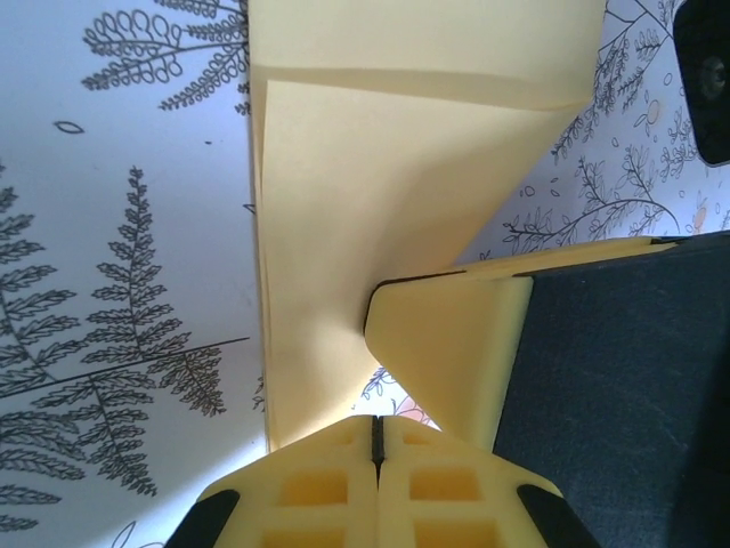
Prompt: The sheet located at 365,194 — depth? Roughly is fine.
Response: 10 cm

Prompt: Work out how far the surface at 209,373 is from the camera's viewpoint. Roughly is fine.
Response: 9 cm

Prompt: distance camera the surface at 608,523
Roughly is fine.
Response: 7 cm

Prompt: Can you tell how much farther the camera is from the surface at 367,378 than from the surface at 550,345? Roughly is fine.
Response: 4 cm

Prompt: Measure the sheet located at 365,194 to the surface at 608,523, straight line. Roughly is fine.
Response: 8 cm

